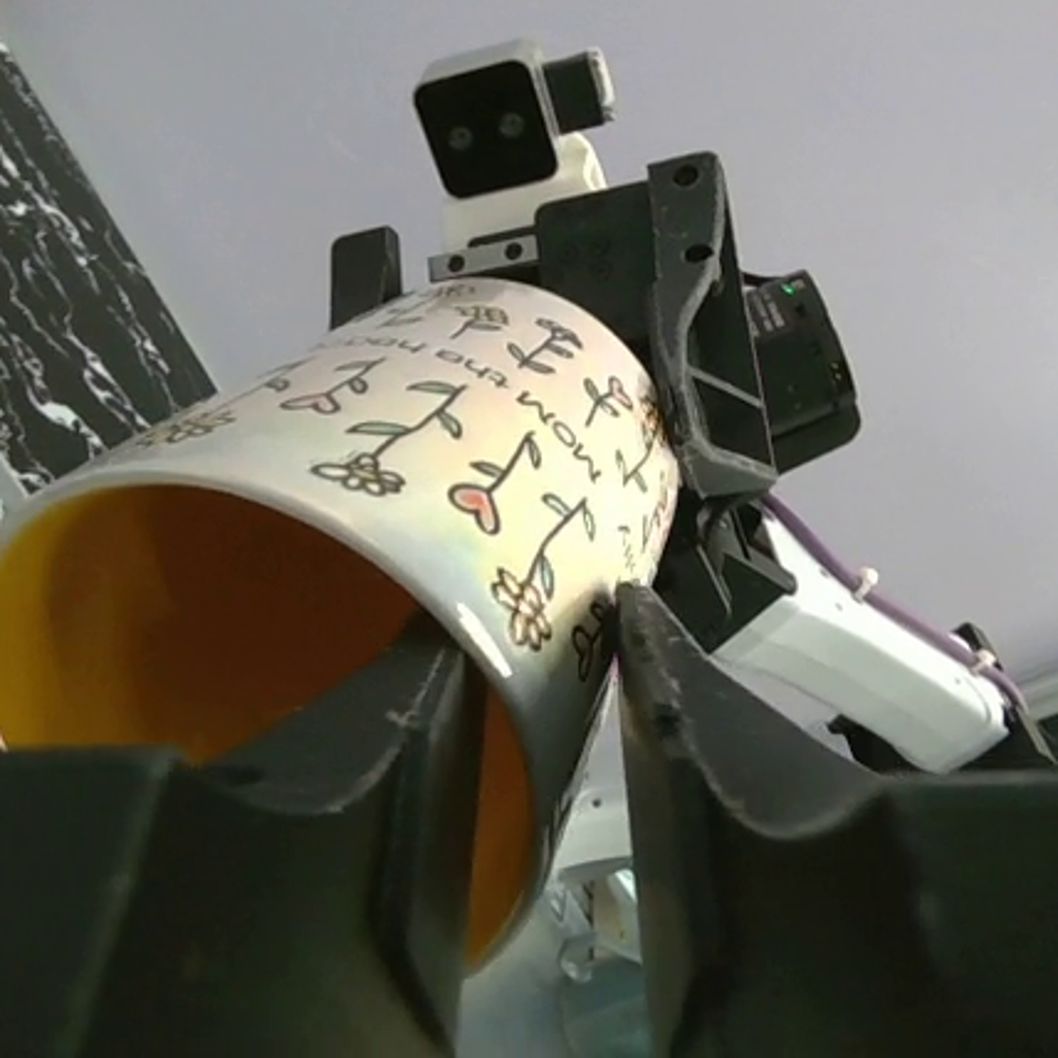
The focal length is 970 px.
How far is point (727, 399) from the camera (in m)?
0.261
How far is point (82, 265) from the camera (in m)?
0.646
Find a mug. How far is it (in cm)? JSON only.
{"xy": [461, 463], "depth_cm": 13.6}
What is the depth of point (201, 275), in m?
0.782
